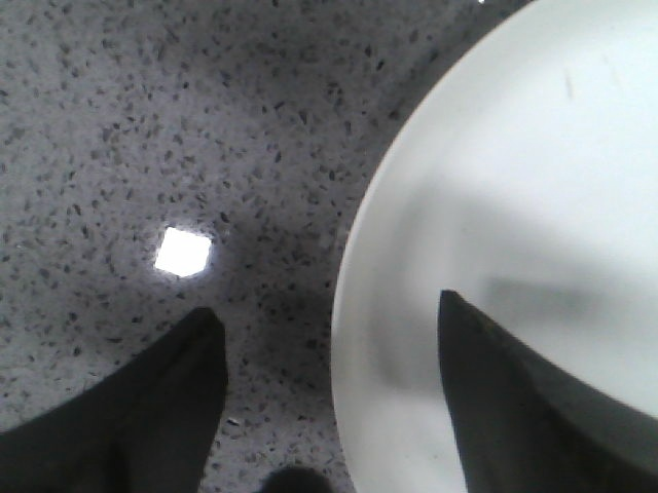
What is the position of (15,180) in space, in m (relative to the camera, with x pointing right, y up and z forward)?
(-0.084, 0.012, 0.136)

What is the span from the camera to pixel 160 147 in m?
0.136

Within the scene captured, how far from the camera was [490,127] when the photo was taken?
13.3 centimetres

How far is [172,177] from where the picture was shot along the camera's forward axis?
0.137 metres

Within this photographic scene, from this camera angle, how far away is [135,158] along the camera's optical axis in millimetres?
136

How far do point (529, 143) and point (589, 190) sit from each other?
0.021m

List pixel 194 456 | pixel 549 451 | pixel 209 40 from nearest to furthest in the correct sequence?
pixel 549 451, pixel 194 456, pixel 209 40

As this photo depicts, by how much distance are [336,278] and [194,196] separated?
0.147 feet

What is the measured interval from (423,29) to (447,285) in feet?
0.227

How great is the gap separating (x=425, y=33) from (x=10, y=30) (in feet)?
0.357

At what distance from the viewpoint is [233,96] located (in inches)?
5.30

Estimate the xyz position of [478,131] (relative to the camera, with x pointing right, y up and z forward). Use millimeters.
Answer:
(39, 24, 132)

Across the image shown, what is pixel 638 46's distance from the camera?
0.132 m

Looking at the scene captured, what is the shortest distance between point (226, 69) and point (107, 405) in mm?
90

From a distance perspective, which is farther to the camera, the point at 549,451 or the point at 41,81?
the point at 41,81

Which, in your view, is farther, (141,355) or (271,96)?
(271,96)

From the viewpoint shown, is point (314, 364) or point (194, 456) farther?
point (314, 364)

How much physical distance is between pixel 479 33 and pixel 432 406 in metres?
0.103

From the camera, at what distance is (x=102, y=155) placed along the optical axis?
0.136 meters

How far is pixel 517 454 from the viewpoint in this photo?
0.271ft

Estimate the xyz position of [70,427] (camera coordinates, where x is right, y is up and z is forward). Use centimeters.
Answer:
(-3.5, -2.8, 6.9)

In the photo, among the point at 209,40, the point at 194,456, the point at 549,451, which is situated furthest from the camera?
the point at 209,40

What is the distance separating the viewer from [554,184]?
0.448 feet
